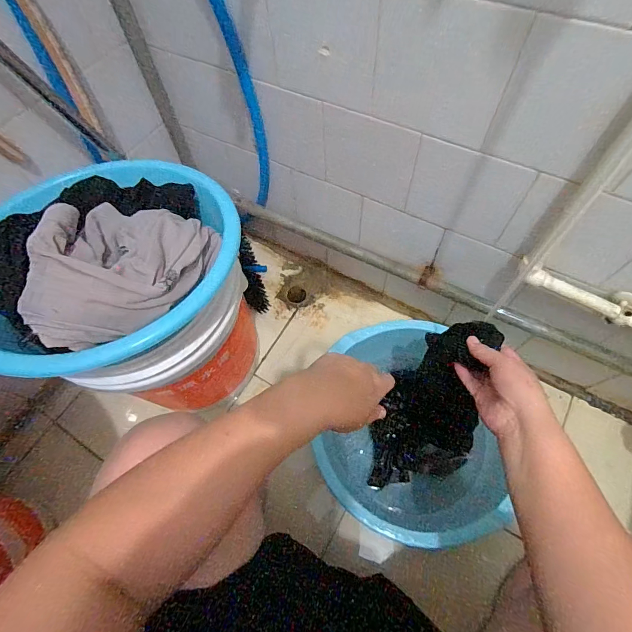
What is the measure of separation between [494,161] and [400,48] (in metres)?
0.17

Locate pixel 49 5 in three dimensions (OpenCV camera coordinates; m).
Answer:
(-0.373, -0.435, 0.494)

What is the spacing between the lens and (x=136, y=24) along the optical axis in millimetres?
542

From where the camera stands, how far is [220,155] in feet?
2.44

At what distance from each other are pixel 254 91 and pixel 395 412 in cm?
61.8

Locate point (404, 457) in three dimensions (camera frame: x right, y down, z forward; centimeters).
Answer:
(16.7, 26.4, 69.4)

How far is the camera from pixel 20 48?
1.583 feet

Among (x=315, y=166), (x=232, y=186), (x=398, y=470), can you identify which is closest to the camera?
(x=315, y=166)

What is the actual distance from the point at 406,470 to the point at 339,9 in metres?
0.71

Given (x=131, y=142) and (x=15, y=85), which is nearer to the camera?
(x=15, y=85)

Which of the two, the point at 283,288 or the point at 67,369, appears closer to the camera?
the point at 67,369

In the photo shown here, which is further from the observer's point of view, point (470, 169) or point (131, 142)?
point (131, 142)

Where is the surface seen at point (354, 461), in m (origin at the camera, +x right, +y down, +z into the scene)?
(0.073, 0.274, 0.701)

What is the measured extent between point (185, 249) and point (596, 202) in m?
0.47

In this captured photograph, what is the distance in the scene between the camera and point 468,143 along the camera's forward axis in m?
0.44

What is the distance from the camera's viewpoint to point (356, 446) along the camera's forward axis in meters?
0.71

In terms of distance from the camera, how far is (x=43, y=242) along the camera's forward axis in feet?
1.16

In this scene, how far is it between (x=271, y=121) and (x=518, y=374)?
518 mm

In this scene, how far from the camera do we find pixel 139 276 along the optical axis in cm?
37.9

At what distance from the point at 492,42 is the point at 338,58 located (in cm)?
18.4

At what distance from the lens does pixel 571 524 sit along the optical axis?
0.931ft

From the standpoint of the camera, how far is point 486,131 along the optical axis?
16.51 inches

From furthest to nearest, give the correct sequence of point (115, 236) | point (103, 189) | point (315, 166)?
point (315, 166)
point (103, 189)
point (115, 236)
